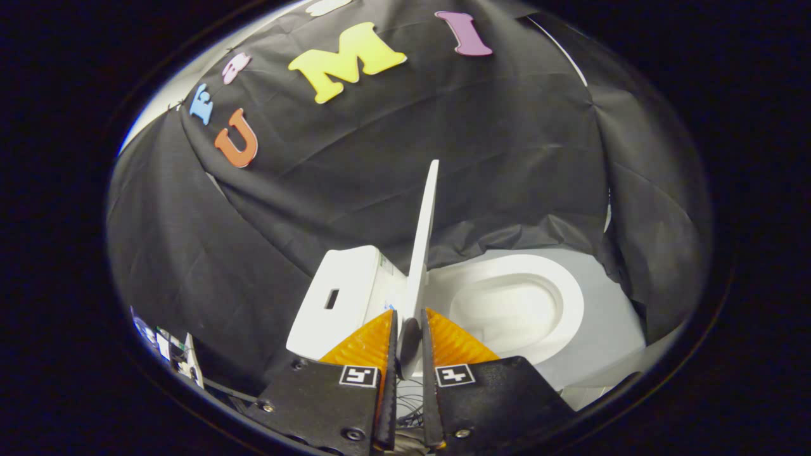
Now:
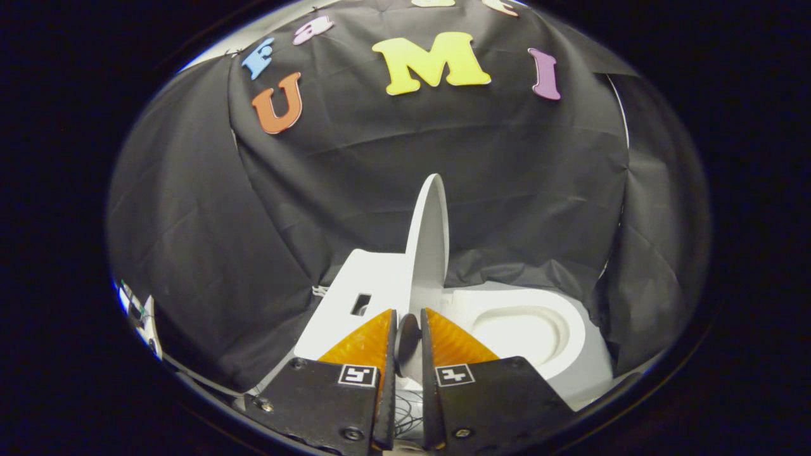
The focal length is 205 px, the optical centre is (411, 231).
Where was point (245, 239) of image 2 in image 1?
[253, 264]
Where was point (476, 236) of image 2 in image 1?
[458, 207]
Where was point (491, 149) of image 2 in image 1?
[437, 121]
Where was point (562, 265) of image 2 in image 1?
[560, 218]
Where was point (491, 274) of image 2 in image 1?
[490, 242]
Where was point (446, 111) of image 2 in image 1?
[378, 100]
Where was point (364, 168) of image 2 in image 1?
[329, 173]
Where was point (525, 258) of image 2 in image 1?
[520, 220]
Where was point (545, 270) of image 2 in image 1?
[544, 227]
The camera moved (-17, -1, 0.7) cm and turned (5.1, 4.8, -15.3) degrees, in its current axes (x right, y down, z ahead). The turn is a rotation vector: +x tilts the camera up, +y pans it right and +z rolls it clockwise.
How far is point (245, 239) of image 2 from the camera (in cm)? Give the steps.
In image 1: (253, 264)
Lens distortion: too large to triangulate
Estimated depth ≈ 88.6 cm
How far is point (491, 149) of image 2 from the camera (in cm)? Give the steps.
In image 1: (437, 121)
Lens distortion: too large to triangulate
Estimated depth ≈ 74.1 cm
